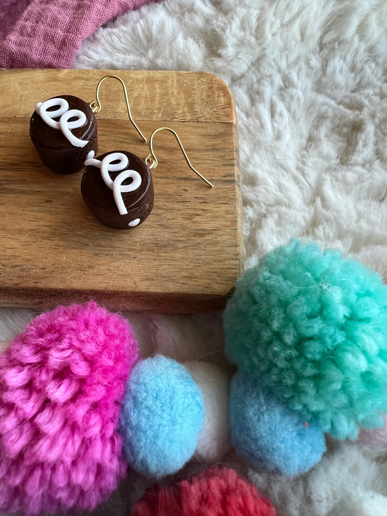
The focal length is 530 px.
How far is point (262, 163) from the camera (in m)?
0.132
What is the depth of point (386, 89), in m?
0.140
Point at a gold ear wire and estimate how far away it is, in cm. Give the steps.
Location: (154, 160)
Edge pixels: (149, 141), (213, 184)
Size in pixels = √((213 − 149)² + (184 − 141)²) = 77 px
Actual size ≈ 1.8 cm
Distance from the camera = focal length × actual size / size in pixels = 530 × 1.8 / 77 = 12.4 cm
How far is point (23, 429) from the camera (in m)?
0.091
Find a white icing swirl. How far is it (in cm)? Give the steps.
Location: (119, 178)
Edge pixels: (93, 150), (139, 221)
Size in pixels = √((139 − 93)² + (221 − 150)²) = 85 px
Actual size ≈ 1.7 cm
Distance from the camera = focal length × actual size / size in pixels = 530 × 1.7 / 85 = 10.6 cm
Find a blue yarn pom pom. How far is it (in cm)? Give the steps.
Location: (161, 417)
Edge pixels: (157, 477), (164, 357)
Size in pixels = √((164 − 157)² + (477 − 357)²) = 120 px
Actual size ≈ 2.1 cm
Distance from the camera = focal length × actual size / size in pixels = 530 × 2.1 / 120 = 9.3 cm
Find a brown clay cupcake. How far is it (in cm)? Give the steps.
Location: (63, 133)
Edge pixels: (60, 96), (67, 173)
Size in pixels = √((67 − 60)² + (173 − 96)²) = 77 px
Actual size ≈ 1.7 cm
Distance from the camera = focal length × actual size / size in pixels = 530 × 1.7 / 77 = 11.7 cm
